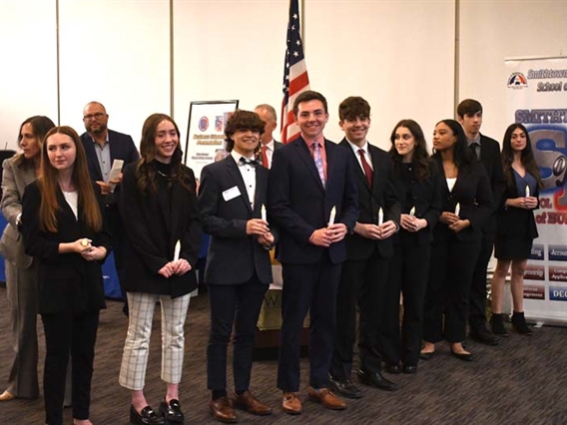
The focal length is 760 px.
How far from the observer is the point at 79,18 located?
8519mm

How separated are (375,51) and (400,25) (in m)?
0.31

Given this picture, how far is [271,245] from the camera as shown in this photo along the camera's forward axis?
363 cm

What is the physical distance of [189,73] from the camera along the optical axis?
7.90 m

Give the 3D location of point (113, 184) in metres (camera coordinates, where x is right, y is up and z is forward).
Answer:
(-1.10, 0.18, 4.90)

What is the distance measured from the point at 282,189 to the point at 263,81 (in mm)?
3959

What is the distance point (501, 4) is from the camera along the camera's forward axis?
621 centimetres

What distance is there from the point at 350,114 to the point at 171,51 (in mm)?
4401

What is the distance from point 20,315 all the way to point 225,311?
1147mm

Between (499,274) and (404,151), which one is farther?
(499,274)

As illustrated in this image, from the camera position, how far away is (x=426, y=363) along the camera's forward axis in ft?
15.6

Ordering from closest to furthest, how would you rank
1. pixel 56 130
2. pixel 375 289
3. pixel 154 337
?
pixel 56 130 < pixel 375 289 < pixel 154 337

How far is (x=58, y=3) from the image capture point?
340 inches

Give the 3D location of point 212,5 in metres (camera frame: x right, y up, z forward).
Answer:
(-0.72, 2.10, 7.71)

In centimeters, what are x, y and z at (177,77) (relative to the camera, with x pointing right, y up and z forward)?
(-112, 142, 797)

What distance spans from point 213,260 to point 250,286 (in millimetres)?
224

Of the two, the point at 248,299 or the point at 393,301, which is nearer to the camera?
the point at 248,299

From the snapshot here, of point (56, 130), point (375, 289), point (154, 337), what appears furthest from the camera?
point (154, 337)

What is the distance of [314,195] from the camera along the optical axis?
3722 mm

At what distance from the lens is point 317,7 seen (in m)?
7.07

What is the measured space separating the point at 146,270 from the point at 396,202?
58.8 inches

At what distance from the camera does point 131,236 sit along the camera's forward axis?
346 centimetres

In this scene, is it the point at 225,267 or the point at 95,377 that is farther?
the point at 95,377
